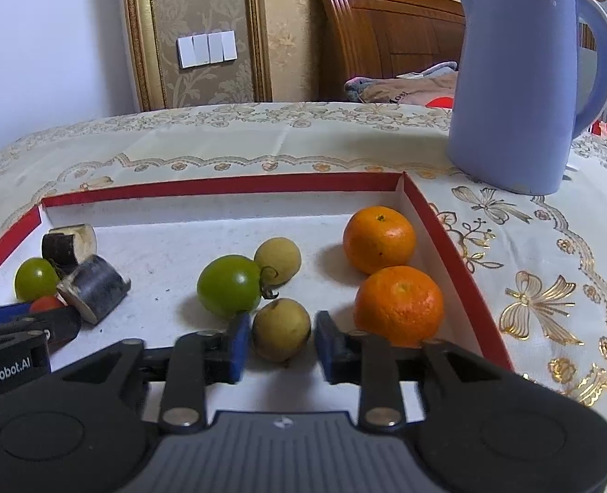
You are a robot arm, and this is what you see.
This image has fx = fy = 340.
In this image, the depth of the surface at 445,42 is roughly 1.305 meters.
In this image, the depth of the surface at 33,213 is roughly 0.230 meters.
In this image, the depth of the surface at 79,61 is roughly 0.695 meters.
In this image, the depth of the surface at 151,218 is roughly 0.257 meters.
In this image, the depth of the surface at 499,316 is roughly 0.177 meters.
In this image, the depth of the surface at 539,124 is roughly 0.261 meters.
